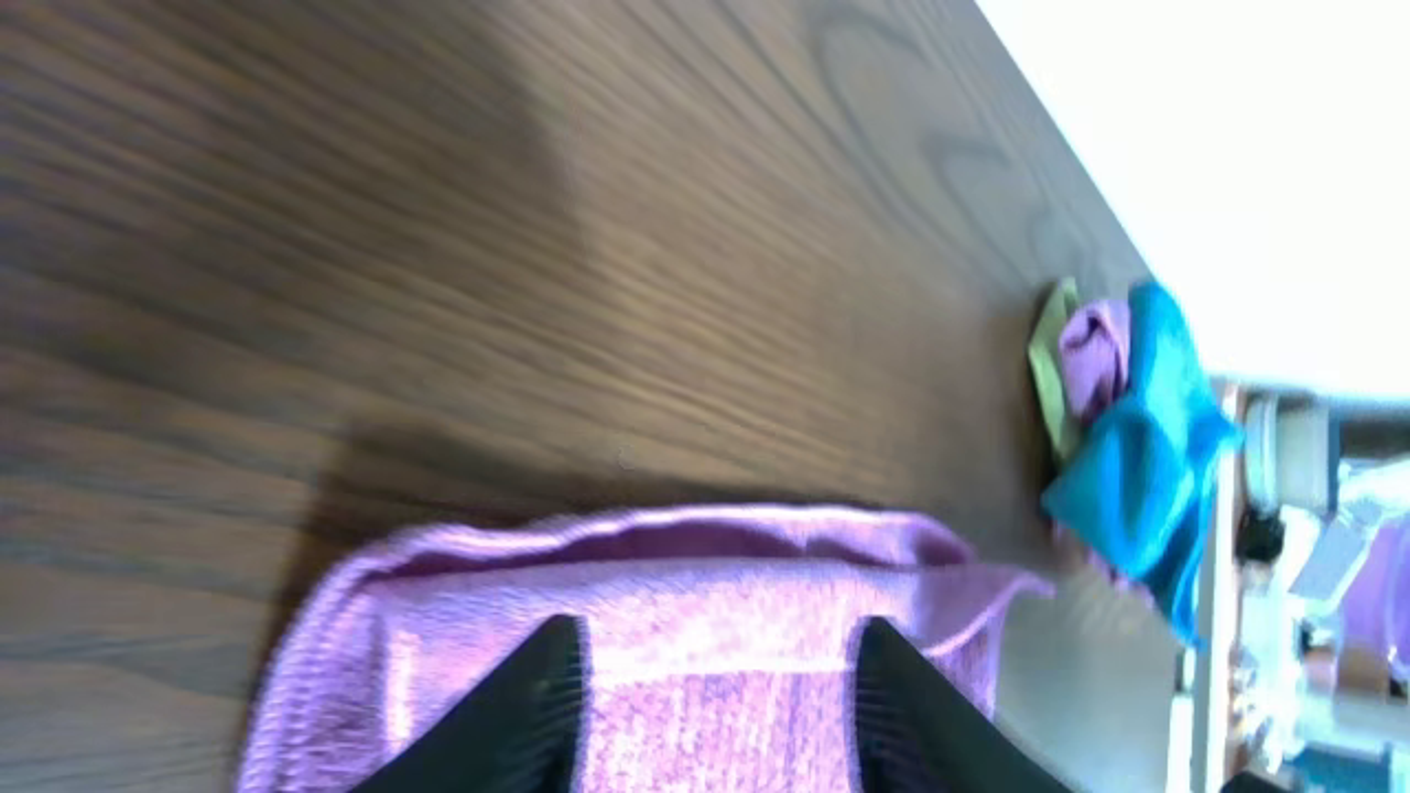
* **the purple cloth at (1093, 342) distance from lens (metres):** 0.433
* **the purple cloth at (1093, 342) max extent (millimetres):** 74
